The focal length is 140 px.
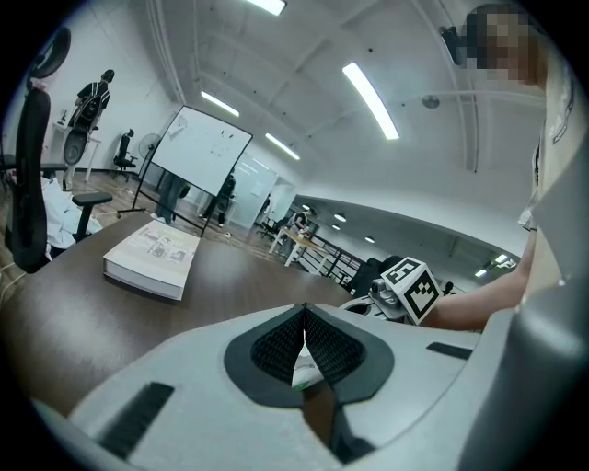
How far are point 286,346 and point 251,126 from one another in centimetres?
567.4

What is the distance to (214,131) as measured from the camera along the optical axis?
53.70 inches

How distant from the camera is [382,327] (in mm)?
62

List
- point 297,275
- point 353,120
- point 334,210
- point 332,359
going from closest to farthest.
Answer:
point 332,359 < point 297,275 < point 353,120 < point 334,210

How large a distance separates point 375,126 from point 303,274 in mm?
3431

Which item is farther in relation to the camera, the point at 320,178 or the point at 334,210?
the point at 334,210

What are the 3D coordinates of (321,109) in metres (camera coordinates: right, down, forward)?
(0.551, -3.135, 2.756)

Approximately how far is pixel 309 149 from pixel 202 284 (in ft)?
17.672

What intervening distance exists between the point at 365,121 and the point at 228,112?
169.26 inches

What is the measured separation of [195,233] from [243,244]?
108.8cm

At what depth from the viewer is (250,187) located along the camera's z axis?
461.0 centimetres

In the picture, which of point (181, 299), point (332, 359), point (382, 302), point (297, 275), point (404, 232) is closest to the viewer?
point (332, 359)

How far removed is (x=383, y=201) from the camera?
2739 mm

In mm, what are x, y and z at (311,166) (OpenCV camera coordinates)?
(473, -2699, 5134)

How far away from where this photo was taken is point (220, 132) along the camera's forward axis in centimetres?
138.3

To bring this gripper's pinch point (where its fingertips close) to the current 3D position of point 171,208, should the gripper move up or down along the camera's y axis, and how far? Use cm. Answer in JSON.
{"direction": "up", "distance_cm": 48.0}

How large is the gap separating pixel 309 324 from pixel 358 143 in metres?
4.212

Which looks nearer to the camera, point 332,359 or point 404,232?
point 332,359

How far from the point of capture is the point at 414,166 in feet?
7.549

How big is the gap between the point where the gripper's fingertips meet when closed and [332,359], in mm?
50

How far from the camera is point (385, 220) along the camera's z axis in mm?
4329

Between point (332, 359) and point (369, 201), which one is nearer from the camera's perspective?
point (332, 359)

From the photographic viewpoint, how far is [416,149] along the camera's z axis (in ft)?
7.202

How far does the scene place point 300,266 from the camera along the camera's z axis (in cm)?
381.1

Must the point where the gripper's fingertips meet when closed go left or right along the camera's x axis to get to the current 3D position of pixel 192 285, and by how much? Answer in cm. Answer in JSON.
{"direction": "left", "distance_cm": 25.7}

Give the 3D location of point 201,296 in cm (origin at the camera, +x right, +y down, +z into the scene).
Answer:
(-21.7, 13.5, 25.7)

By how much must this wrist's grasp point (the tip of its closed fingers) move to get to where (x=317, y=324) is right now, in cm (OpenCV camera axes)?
(0.5, 0.8, -2.4)
